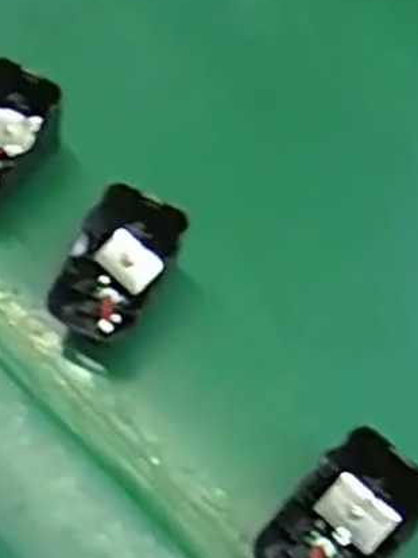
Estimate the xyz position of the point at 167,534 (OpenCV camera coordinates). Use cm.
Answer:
(-1.7, 10.4, 36.9)

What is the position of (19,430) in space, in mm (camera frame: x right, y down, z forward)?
(-82, 65, 393)

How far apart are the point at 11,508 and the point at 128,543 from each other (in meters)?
0.05

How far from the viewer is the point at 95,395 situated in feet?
1.34

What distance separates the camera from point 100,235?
431 millimetres

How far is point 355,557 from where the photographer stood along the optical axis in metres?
0.35

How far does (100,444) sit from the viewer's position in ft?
1.31

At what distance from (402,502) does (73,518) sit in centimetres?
13.2

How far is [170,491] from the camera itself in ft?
1.25

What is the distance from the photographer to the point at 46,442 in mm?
390

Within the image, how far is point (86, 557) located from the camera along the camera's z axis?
1.189 ft

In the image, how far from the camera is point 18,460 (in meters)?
0.38

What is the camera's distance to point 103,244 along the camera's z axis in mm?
429

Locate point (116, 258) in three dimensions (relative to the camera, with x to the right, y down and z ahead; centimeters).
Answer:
(-4.2, -0.9, 42.8)

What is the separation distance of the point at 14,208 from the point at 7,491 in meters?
0.16
